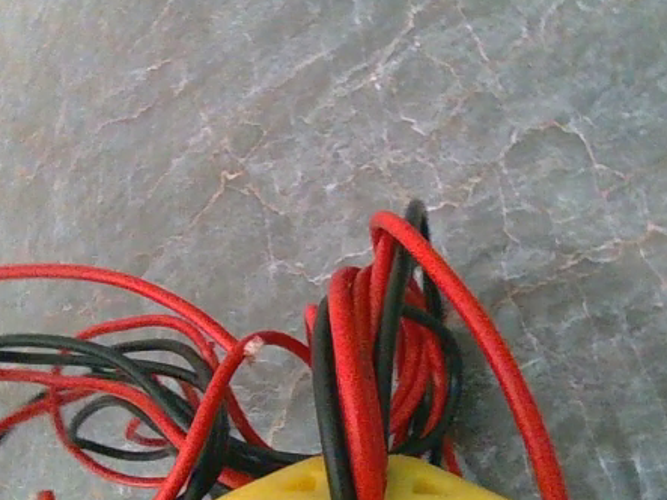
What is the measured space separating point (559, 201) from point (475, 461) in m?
0.070

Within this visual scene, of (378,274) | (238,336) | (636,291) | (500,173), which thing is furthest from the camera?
(238,336)

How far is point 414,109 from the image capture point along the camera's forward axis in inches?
7.10

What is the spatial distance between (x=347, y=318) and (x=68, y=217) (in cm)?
33.3

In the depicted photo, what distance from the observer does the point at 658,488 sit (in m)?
0.118

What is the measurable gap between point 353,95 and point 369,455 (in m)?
0.151

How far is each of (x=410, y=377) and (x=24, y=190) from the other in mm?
389

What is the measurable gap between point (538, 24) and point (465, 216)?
5.4cm

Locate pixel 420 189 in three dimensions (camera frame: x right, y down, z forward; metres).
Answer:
(0.026, -0.018, 0.175)

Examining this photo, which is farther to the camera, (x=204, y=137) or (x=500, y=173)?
(x=204, y=137)

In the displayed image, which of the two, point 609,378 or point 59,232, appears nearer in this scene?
point 609,378

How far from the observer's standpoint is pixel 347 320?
82mm

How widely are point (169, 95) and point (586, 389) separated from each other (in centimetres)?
24.1

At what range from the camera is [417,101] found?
18.0 cm

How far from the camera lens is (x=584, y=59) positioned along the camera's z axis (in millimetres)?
142

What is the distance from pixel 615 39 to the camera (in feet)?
0.450

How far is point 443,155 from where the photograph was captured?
170 mm

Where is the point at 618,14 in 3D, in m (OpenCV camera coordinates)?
(0.068, -0.057, 0.138)

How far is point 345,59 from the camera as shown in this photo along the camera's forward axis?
0.675ft

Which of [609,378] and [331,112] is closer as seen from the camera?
[609,378]

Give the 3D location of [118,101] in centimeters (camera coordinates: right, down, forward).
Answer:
(-11.9, -8.2, 33.8)

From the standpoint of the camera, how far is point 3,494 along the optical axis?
1.300ft

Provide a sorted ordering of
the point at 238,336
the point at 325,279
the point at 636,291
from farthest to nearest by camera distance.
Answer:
1. the point at 238,336
2. the point at 325,279
3. the point at 636,291
